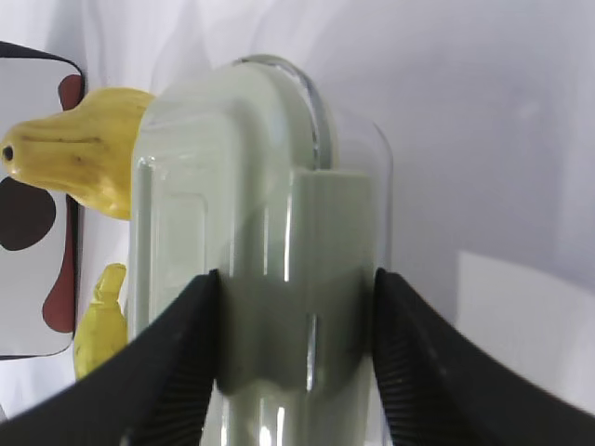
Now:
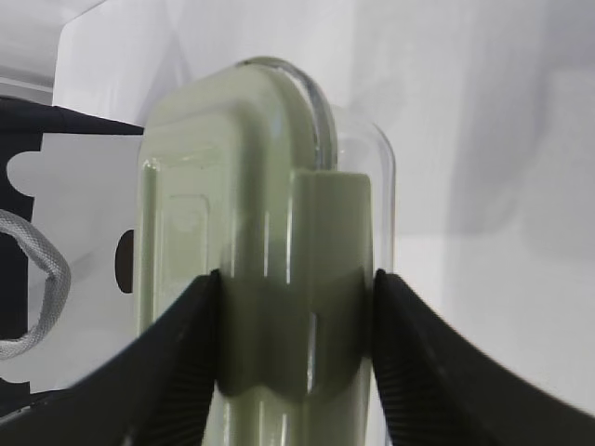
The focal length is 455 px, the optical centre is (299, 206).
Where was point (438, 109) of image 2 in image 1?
[339, 14]
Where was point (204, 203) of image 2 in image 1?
moved
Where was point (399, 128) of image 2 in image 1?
[294, 44]
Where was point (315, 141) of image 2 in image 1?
moved
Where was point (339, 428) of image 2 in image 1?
moved
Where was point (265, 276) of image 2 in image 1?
moved
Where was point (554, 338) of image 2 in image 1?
hidden
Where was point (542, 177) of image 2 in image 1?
[460, 113]
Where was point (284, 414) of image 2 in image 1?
moved
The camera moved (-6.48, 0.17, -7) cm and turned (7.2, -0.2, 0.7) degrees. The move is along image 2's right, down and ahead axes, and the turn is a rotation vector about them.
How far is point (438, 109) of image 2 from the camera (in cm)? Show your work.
Match in image 1: (339, 14)
Lens distortion: small
Without the rotation = (339, 14) rotated by (-7.2, 0.2, -0.7) degrees = (337, 78)
Disparity in x = 337 - 438 = -101 px
Pixels from centre = 337 - 299 = 38 px
Depth = (focal length · move right - pixels from centre · move ahead) / disparity = (455 · (-6.48) - 38 · (-7)) / (-101) = (-2948.4 - (-266)) / (-101) = -2682.4 / (-101) = 26.6 cm
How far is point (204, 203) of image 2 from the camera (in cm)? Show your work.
Match in image 1: it moved, so can't triangulate
Depth by eye ≈ 13.5 cm
